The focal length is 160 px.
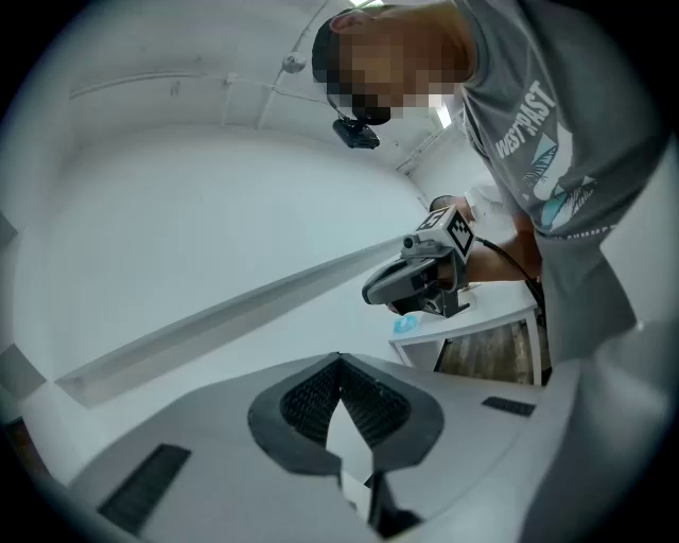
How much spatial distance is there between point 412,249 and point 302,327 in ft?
2.557

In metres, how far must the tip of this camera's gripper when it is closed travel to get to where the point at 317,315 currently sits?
0.859

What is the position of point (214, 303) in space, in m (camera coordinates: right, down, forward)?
(-0.482, 0.119, 0.521)

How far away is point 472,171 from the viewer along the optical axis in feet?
6.621

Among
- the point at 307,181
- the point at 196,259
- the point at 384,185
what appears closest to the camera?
the point at 196,259

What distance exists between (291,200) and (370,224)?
627 mm

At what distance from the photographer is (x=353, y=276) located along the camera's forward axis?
1.186m

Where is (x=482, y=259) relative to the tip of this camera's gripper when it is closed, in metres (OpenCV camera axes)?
(0.238, -0.077, 0.112)

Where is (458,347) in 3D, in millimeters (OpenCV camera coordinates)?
(1243, 777, 1357)

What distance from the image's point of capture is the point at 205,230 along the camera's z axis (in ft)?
1.847

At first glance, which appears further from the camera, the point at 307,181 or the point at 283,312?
the point at 307,181

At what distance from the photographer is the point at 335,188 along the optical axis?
1128mm

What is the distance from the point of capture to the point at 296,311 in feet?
2.858

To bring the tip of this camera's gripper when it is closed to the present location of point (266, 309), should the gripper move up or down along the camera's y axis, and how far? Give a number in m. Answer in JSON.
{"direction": "down", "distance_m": 0.135}

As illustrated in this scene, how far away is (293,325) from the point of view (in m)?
0.836

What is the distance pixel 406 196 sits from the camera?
185.2 cm

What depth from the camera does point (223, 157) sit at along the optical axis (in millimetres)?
708

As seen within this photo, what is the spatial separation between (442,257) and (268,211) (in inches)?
32.42

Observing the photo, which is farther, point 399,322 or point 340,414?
point 399,322

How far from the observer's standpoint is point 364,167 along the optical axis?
1534 mm

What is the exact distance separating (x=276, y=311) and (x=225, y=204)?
60.5 centimetres

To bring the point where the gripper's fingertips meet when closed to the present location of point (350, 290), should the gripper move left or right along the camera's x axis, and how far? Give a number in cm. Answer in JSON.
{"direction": "right", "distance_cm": 6.9}

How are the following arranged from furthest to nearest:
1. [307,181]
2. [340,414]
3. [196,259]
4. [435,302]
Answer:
1. [307,181]
2. [340,414]
3. [196,259]
4. [435,302]

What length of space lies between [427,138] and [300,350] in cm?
364.4

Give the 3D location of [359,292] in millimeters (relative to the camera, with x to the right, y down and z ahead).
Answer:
(142, 141, 1167)

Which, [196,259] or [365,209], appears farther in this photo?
[365,209]

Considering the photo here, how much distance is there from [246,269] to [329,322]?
22.43 inches
